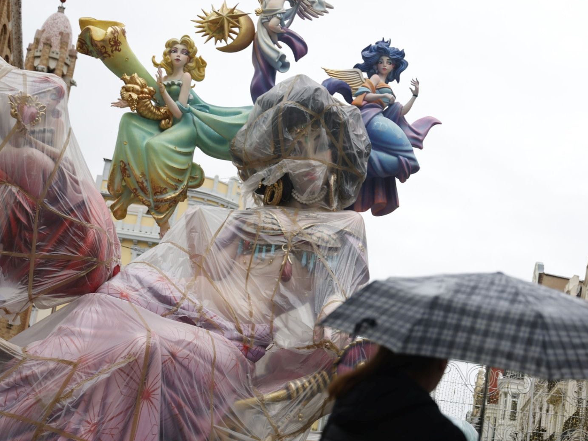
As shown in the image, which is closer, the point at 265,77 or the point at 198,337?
the point at 198,337

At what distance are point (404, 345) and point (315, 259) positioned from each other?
3.72m

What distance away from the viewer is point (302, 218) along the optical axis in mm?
7082

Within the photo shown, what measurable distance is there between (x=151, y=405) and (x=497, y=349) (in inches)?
118

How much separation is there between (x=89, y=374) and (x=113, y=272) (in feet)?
3.72

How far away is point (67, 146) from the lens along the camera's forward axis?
651cm

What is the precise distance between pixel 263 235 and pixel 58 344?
5.54 feet

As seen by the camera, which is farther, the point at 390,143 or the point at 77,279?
the point at 390,143

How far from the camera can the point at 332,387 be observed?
3.36m

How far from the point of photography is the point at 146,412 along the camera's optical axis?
576 centimetres

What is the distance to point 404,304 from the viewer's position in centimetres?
339

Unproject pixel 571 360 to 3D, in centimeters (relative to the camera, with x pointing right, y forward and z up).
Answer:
(91, 331, -46)

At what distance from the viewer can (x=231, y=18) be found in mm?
8470

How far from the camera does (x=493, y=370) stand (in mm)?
18319

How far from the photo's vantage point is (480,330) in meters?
3.31

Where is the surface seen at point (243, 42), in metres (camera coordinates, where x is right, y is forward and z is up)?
(-0.42, 8.48, 1.49)

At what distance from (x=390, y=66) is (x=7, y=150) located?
143 inches

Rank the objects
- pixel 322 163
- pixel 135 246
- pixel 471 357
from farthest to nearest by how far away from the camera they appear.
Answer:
1. pixel 135 246
2. pixel 322 163
3. pixel 471 357

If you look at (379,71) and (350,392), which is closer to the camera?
(350,392)

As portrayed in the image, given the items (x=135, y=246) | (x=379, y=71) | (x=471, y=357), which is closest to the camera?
(x=471, y=357)

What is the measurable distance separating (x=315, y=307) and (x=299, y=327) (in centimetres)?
19

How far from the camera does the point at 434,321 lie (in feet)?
10.7

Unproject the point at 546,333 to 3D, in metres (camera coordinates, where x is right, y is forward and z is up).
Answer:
(0.83, 3.32, -0.37)
